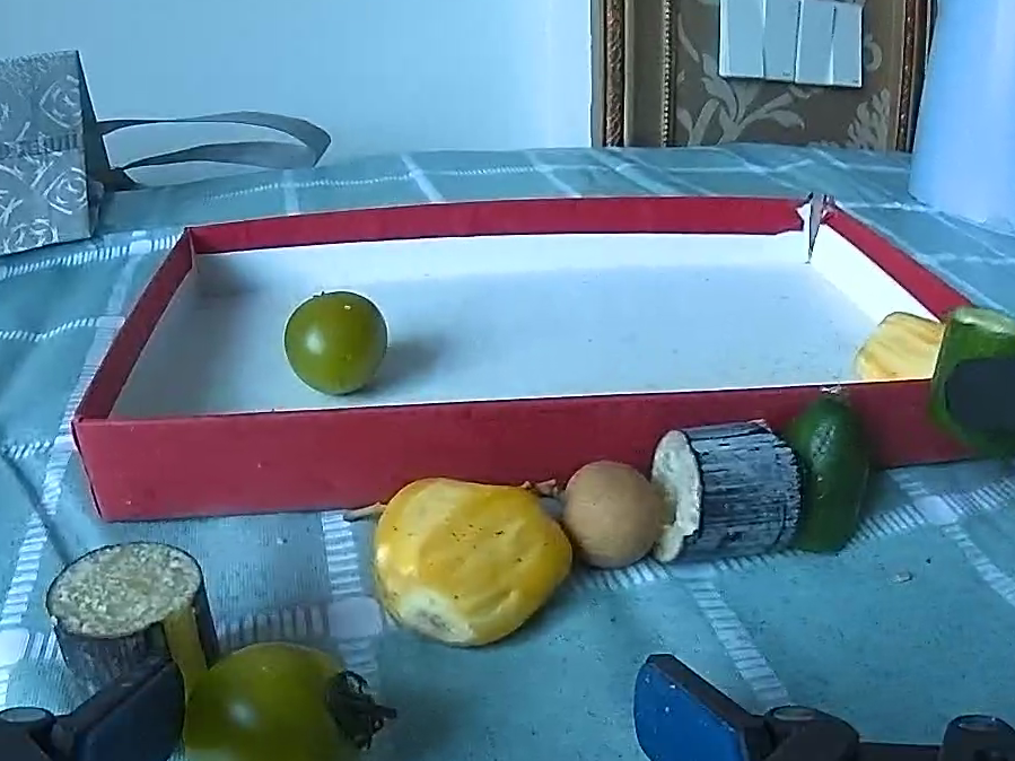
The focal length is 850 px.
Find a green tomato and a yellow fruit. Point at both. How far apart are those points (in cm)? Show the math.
Green tomato: pixel (335, 337), depth ≈ 27.5 cm
Yellow fruit: pixel (466, 561), depth ≈ 19.0 cm
Offset across the image ≈ 7.4 cm
Depth offset = 27.5 - 19.0 = 8.5 cm
Straight-line distance = sqrt(offset across the image^2 + depth offset^2) = sqrt(7.4^2 + 8.5^2) = 11.3 cm
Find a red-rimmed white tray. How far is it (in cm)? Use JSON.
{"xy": [554, 332], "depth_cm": 32.9}
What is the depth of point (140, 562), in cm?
17.1
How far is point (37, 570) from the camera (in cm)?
21.8
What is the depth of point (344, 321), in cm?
27.7
